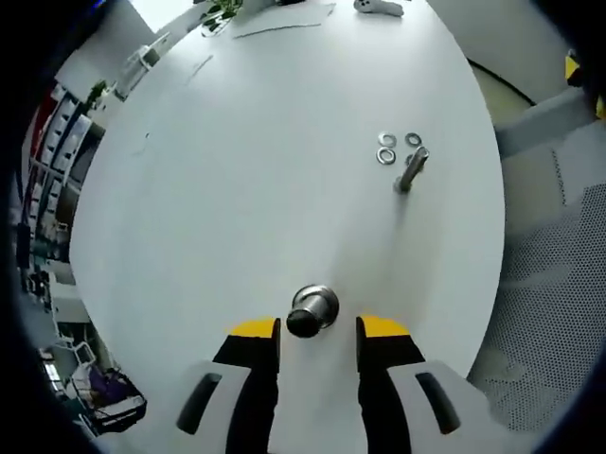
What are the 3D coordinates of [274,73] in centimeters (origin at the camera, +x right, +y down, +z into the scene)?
(-6.2, -23.9, 23.3)

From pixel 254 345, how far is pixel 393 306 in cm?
12.2

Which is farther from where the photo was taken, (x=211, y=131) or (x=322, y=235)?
(x=211, y=131)

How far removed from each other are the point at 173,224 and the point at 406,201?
0.261m

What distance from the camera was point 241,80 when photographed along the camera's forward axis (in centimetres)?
24.1

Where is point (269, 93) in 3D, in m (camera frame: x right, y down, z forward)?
(-0.062, -0.186, 0.222)

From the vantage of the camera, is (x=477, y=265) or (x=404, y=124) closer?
(x=477, y=265)

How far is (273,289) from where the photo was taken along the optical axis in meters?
0.170

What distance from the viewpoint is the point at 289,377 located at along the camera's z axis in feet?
0.492

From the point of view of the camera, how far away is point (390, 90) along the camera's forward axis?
0.197 meters

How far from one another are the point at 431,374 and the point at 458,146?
227 millimetres

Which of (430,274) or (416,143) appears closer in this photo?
(430,274)

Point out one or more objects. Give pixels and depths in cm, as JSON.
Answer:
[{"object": "white table", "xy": [218, 189], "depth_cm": 20.0}, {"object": "short metal stud", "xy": [311, 310], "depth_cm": 10.6}]

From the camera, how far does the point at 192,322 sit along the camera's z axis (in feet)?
0.573

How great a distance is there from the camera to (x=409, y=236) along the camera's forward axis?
0.530 ft

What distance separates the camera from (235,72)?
253 mm

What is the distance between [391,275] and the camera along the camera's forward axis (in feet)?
0.517

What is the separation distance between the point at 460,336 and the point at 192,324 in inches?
11.01
